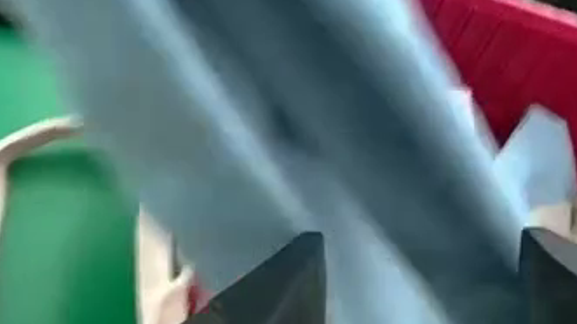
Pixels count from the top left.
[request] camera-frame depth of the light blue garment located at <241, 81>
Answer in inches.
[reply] 5.0 inches
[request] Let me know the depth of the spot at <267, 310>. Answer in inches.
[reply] 3.0 inches
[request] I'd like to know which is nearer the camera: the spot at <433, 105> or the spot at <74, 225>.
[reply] the spot at <433, 105>
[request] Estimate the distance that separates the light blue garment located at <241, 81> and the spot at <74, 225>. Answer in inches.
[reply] 13.7 inches
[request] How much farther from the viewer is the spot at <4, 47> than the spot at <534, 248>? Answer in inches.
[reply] 18.0 inches
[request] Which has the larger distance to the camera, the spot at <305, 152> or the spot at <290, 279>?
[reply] the spot at <305, 152>
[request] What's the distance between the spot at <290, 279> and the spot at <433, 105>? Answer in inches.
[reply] 2.0 inches
